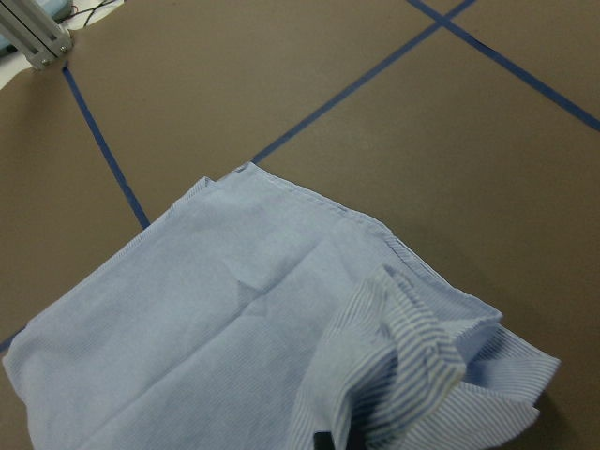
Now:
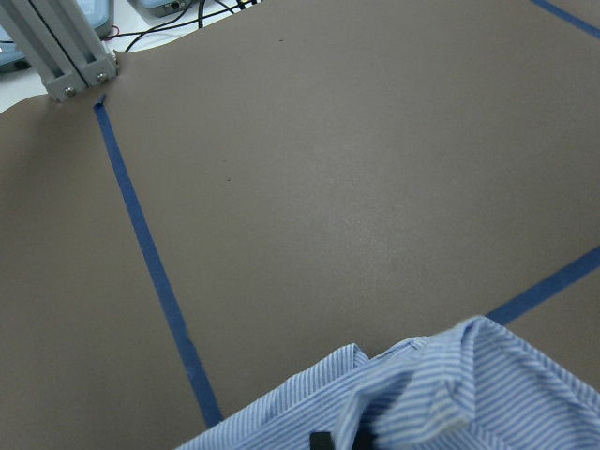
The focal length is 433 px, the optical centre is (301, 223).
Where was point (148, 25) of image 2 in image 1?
[98, 1]
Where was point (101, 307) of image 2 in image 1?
[81, 180]
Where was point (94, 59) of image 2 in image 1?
[55, 38]
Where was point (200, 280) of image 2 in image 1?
[131, 157]
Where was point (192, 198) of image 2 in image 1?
[125, 115]
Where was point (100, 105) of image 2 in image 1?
[65, 68]
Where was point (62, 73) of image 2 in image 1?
[37, 51]
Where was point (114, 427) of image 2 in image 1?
[95, 230]
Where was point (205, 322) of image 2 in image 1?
[135, 177]
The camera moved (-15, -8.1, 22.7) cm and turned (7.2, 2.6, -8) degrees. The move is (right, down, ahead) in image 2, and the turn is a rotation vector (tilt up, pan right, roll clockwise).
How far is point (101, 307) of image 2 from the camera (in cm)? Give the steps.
Same point in image 1: (81, 180)
Lens distortion: small
Without the rotation = (81, 180) rotated by (-7.2, -2.6, 8) degrees = (62, 202)
Disparity in y = 202 − 307 = -105 px
Pixels from centre = 202 − 223 = -21 px
Depth = (focal length × move down − pixels from centre × move ahead) / disparity = (433 × (-8.1) − (-21) × 22.7) / (-105) = (-3507.3 − (-476.7)) / (-105) = -3030.6 / (-105) = 28.9 cm
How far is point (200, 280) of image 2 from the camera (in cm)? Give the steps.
Same point in image 1: (131, 157)
Lens distortion: small
Without the rotation = (131, 157) rotated by (-7.2, -2.6, 8) degrees = (118, 187)
Disparity in y = 187 − 280 = -93 px
Pixels from centre = 187 − 223 = -36 px
Depth = (focal length × move down − pixels from centre × move ahead) / disparity = (433 × (-8.1) − (-36) × 22.7) / (-93) = (-3507.3 − (-817.2)) / (-93) = -2690.1 / (-93) = 28.9 cm
